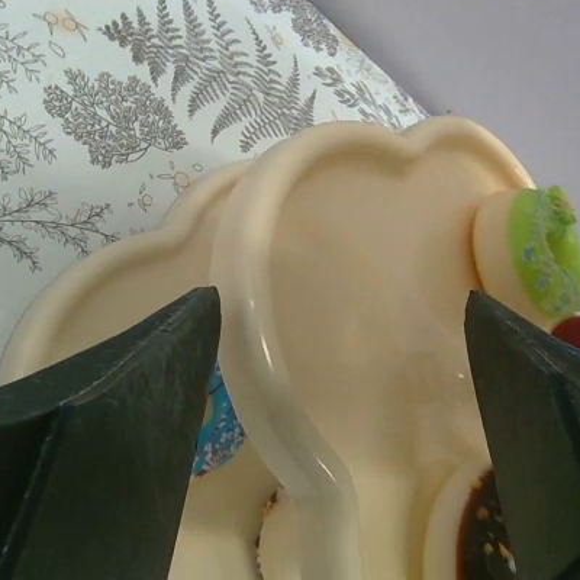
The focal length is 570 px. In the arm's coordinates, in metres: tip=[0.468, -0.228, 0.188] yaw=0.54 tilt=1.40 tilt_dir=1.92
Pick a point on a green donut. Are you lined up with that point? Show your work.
Green donut: pixel (551, 261)
Going straight down, the gripper lands at: (343, 306)
Error right in the picture ~ 0.113 m
Error up in the picture ~ 0.044 m
Picture right, in the arm's axes = (cos(yaw), sin(yaw)) = (cos(0.54), sin(0.54)) = (0.858, 0.514)
Picture up, in the arm's axes = (-sin(yaw), cos(yaw)) = (-0.514, 0.858)
Move = error right * picture right + error up * picture up = 0.113 * (0.858, 0.514) + 0.044 * (-0.514, 0.858) = (0.074, 0.096) m
Target = tip + move = (0.468, -0.228) + (0.074, 0.096) = (0.542, -0.132) m
Distance to move = sqrt(0.074**2 + 0.096**2) = 0.121 m
Lined up (within 0.02 m)? 0.121 >= 0.02, so no
